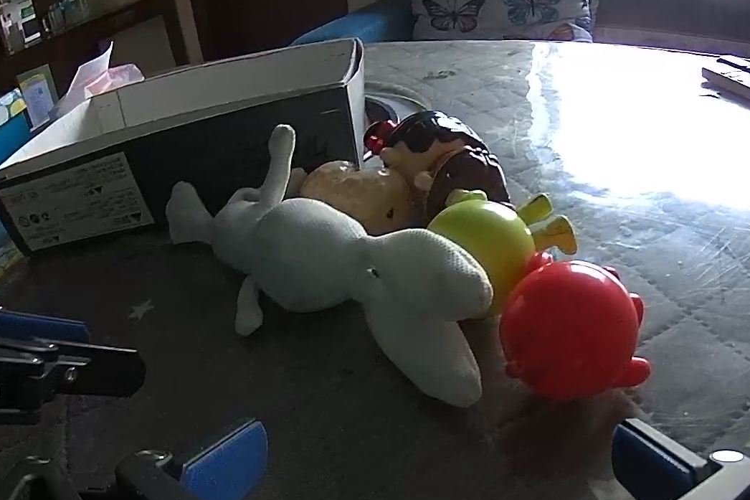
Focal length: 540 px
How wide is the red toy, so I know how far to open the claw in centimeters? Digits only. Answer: 4.9
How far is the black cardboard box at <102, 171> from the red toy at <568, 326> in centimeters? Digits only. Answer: 29.6
